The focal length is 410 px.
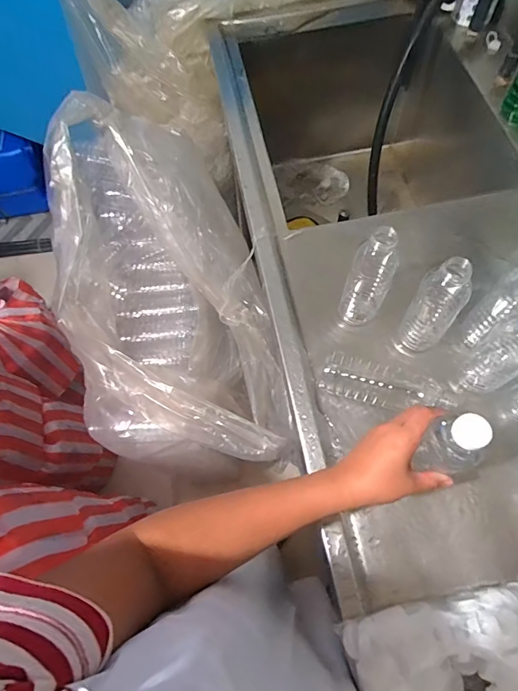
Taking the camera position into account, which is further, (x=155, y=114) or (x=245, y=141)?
(x=155, y=114)

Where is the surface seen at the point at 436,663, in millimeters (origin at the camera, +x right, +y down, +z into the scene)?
(177, 317, 410)

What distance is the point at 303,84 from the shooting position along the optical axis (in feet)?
3.394

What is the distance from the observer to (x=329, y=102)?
1.101 meters

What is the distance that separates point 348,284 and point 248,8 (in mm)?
805

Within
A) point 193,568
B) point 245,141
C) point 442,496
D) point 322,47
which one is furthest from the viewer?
point 322,47

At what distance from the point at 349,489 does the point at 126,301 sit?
2.079ft

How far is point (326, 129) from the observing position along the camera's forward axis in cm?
116.2

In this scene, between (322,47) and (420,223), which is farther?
(322,47)

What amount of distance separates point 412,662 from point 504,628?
9.8cm

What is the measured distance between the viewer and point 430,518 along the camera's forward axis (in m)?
0.500

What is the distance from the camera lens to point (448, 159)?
101.0 cm

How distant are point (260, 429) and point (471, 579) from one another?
32.6cm

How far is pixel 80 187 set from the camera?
72.2 centimetres

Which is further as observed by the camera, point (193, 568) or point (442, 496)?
point (442, 496)

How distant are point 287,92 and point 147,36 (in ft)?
1.205

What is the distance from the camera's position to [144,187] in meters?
0.709

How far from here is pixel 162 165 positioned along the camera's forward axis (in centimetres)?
77.5

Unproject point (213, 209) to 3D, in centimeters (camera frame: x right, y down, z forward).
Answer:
(-9.5, -28.3, 86.0)

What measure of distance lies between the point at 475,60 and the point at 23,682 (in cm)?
115.5

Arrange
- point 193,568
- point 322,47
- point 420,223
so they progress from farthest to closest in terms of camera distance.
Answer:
point 322,47, point 420,223, point 193,568

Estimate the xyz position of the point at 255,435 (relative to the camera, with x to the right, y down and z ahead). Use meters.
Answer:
(-0.006, 0.140, 0.640)

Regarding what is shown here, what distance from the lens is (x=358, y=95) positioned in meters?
1.109
